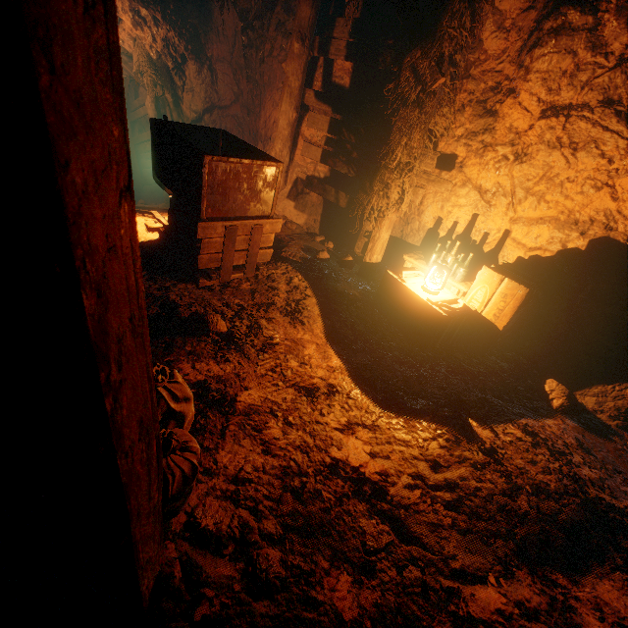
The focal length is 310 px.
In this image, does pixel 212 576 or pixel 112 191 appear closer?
pixel 112 191

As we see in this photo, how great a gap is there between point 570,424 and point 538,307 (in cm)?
157

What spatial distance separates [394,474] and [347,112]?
17.2 ft

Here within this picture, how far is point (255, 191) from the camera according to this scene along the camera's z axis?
3.81 metres

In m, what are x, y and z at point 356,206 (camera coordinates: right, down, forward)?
(0.74, -1.86, 5.45)

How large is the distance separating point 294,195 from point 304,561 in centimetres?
582

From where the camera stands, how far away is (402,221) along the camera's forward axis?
5.60 m

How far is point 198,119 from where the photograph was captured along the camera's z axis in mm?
8727

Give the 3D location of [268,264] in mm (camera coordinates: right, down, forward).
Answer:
(-686, -745, 4723)

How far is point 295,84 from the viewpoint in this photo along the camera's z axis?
5.39 m

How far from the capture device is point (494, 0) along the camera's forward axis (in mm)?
3395

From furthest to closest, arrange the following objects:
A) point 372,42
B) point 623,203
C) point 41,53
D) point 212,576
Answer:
point 372,42, point 623,203, point 212,576, point 41,53

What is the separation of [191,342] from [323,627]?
229 cm

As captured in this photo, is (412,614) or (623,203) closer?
(412,614)

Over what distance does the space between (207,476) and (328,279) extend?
328cm

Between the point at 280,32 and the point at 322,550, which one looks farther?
the point at 280,32

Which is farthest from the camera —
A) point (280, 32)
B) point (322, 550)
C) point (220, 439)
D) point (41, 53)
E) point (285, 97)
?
point (280, 32)

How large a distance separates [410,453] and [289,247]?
4034 mm

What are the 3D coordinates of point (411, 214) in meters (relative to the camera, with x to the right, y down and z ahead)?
(1.65, -1.69, 5.32)

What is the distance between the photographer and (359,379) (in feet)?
11.2

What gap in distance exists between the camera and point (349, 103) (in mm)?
5039

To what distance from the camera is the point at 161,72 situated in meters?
8.27

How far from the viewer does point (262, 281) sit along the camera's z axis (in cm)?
438
